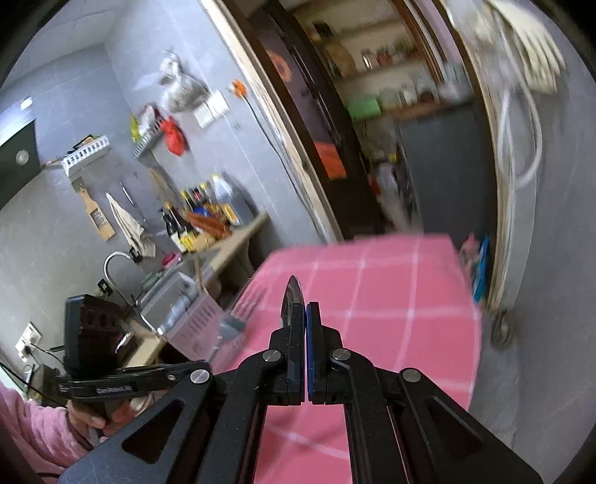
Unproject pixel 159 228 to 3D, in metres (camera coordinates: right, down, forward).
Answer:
(-0.734, -0.120, 1.040)

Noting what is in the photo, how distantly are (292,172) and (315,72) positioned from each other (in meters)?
0.971

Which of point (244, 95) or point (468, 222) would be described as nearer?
point (244, 95)

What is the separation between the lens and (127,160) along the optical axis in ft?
2.855

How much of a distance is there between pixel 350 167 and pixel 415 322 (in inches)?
53.32

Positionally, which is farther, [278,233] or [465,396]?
[278,233]

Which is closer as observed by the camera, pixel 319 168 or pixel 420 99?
pixel 319 168

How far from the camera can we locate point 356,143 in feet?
4.838

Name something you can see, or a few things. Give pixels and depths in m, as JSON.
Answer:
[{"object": "table", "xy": [391, 317], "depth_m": 0.304}, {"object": "box", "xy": [186, 317], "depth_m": 0.321}]

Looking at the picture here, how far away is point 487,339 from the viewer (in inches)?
8.23

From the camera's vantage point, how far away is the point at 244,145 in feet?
2.590

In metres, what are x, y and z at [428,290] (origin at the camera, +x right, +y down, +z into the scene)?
(0.192, 0.058, 0.298)

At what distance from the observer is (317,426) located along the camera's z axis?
0.219 metres

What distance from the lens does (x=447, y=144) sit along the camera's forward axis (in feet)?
2.572

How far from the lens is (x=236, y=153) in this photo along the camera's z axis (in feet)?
2.703

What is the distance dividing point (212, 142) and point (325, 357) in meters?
0.967

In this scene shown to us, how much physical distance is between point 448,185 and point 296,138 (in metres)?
0.758

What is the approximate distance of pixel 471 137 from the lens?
2.334 feet
